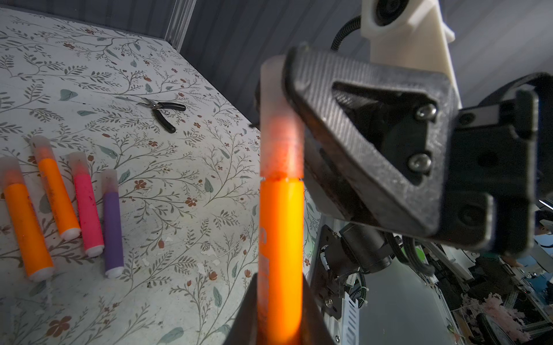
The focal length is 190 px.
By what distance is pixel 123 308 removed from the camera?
0.198 m

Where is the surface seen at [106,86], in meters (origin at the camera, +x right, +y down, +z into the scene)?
(-0.320, -0.151, 0.364)

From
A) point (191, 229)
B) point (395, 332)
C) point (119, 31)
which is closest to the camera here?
point (191, 229)

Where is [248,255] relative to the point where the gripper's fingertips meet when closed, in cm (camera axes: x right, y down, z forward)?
(-4.7, 8.0, 23.2)

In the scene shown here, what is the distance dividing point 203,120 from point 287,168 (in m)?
0.482

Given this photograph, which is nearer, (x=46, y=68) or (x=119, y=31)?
(x=46, y=68)

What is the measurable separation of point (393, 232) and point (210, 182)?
339 millimetres

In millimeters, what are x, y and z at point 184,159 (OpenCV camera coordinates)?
(-176, -22, 371)

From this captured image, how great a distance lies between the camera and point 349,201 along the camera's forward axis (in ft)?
0.327

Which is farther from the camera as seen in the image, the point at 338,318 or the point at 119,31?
the point at 119,31

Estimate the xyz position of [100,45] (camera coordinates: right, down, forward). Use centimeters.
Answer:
(-38.7, -26.1, 42.5)

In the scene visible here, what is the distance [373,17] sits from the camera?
12.3 centimetres

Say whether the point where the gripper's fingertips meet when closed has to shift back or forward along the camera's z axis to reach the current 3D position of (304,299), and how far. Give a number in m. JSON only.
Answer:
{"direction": "back", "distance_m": 0.020}

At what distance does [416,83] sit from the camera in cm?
7.9

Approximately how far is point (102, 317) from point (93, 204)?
4.41 inches

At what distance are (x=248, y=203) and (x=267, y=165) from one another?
0.350 meters

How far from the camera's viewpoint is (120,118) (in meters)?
0.340

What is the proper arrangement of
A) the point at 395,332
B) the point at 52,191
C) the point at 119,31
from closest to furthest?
the point at 52,191 < the point at 395,332 < the point at 119,31

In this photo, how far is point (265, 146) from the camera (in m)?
0.063

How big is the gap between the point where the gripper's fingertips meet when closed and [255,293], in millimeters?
17

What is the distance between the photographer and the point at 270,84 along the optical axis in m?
0.063

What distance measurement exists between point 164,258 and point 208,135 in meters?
0.285

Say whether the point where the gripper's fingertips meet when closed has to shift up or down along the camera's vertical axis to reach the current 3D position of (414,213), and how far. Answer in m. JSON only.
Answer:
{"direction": "up", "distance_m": 0.037}

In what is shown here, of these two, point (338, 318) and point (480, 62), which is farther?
point (480, 62)

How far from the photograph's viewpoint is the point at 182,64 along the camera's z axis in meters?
0.599

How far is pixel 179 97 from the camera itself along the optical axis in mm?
486
